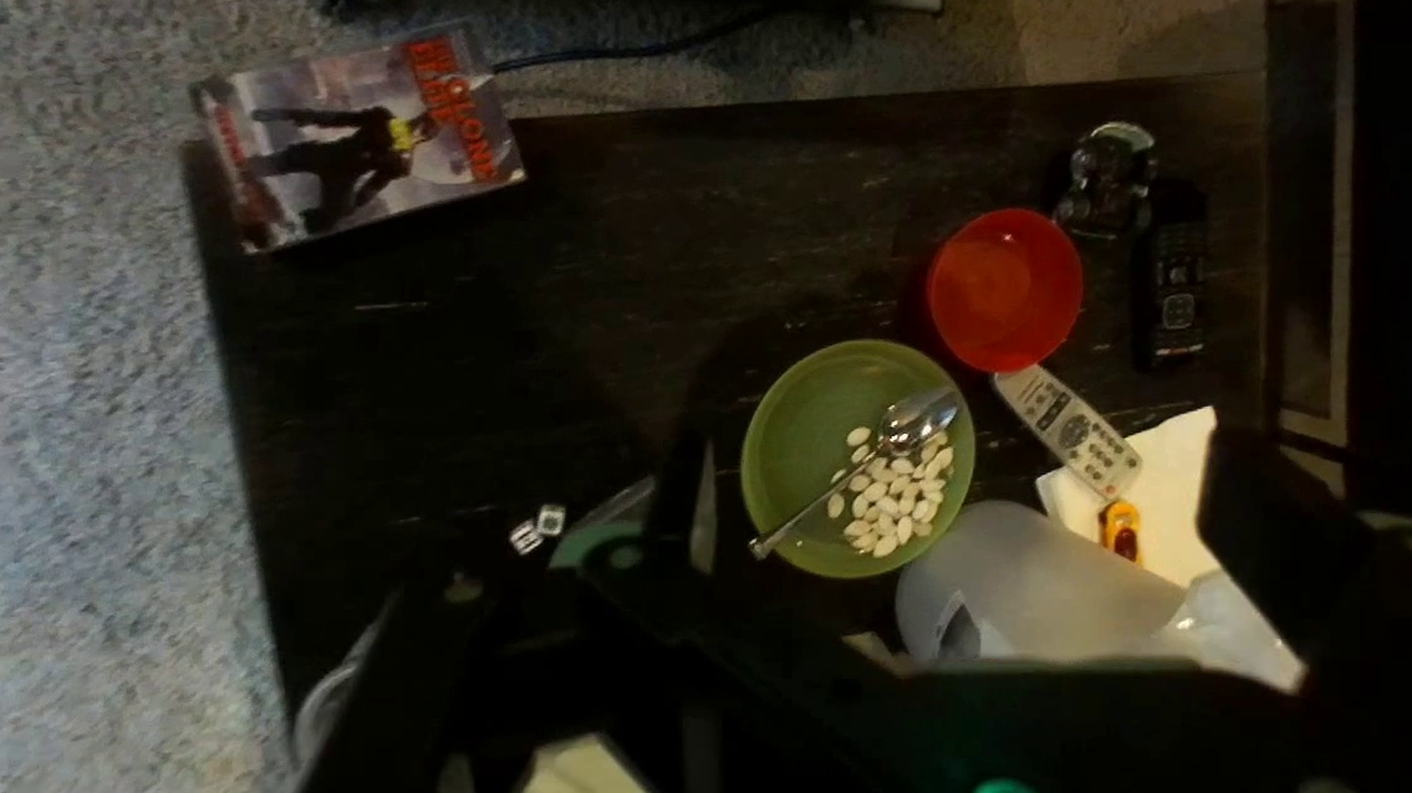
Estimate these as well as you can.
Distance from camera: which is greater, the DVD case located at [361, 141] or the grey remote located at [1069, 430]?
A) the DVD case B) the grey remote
B) the grey remote
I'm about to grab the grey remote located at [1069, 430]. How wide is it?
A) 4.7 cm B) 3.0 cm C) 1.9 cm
A) 4.7 cm
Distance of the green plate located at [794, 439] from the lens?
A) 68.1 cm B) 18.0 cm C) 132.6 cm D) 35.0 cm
A) 68.1 cm
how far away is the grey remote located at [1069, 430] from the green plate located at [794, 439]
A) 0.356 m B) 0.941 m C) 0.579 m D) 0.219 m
D) 0.219 m
